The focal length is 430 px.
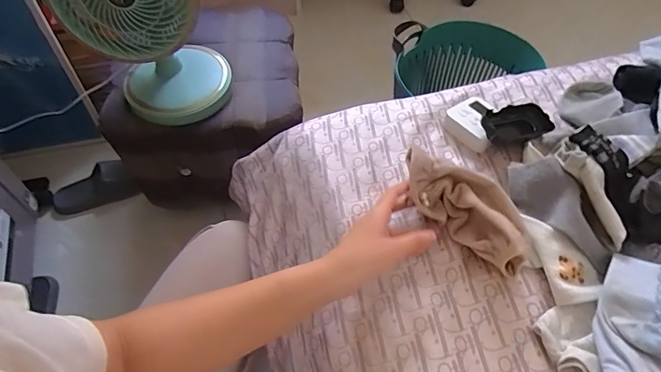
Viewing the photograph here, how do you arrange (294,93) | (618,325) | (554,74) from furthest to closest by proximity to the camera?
(294,93) → (554,74) → (618,325)

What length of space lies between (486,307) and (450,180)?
0.145 m

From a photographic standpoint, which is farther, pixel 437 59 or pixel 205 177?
pixel 437 59

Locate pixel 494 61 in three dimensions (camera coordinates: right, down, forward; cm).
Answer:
(45.0, -34.0, 118.0)

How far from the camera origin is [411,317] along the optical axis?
46.7cm

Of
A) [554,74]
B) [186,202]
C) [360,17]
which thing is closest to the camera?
[554,74]

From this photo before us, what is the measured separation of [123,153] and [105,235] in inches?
13.65

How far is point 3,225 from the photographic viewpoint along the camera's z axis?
912 mm

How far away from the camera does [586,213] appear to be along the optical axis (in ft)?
1.634

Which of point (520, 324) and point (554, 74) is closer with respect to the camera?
point (520, 324)

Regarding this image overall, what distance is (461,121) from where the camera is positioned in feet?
1.989

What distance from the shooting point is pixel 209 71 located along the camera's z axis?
88.7 cm

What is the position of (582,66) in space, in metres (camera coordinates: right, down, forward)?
(0.413, -0.196, 0.706)

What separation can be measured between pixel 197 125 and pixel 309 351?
1.729ft

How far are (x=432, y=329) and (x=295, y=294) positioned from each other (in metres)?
0.160

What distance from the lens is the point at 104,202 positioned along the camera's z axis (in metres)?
1.142

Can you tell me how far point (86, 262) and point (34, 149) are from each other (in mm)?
371

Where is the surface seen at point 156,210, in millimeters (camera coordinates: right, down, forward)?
(-445, 62, 1101)

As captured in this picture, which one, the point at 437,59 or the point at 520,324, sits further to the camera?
the point at 437,59

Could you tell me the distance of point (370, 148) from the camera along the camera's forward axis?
598 mm

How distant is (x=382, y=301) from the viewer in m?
0.479

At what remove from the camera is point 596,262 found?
18.28 inches

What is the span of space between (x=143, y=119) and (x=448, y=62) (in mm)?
788
